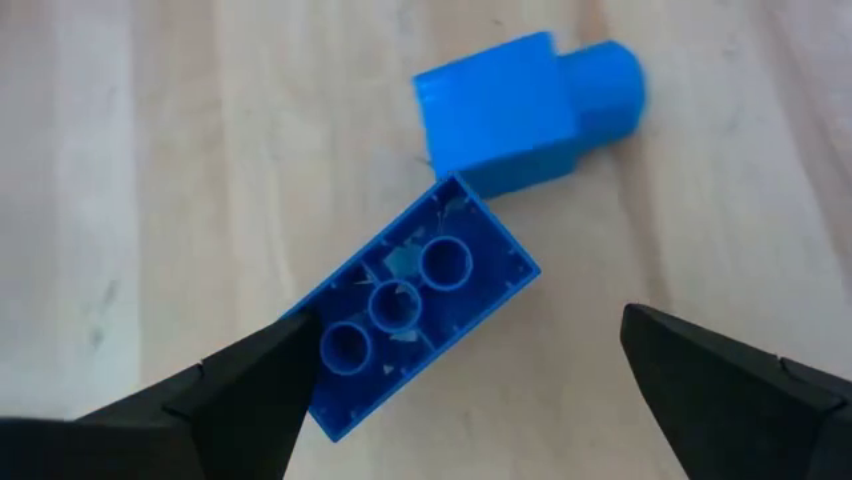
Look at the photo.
Do I correct left or right to get aligned with the long blue plastic brick at column 414, row 310?
left
How much distance separates the camera from the long blue plastic brick at column 414, row 310?
0.105 meters
